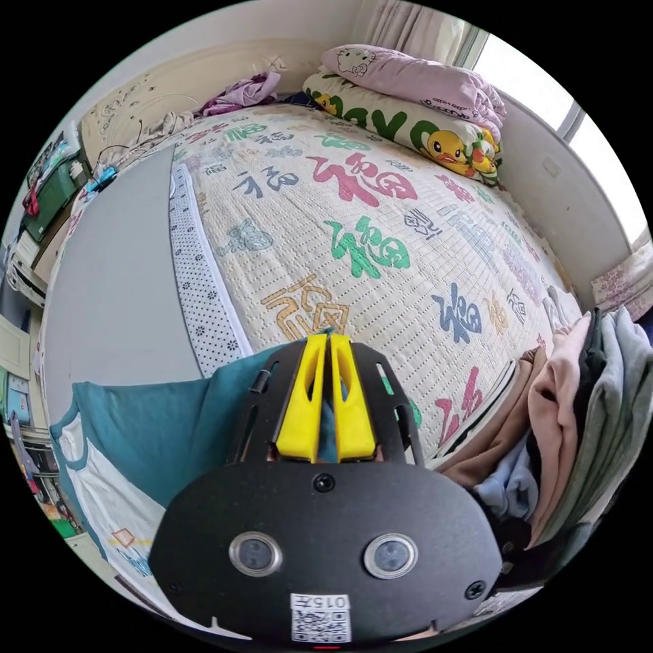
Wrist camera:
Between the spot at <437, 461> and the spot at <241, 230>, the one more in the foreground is the spot at <437, 461>.
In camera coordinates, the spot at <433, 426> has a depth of 183 millimeters.
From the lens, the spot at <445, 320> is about 226 millimeters away.
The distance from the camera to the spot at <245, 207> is 246 millimeters.
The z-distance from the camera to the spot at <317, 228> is 246 millimeters.
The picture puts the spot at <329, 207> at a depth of 265 millimeters.
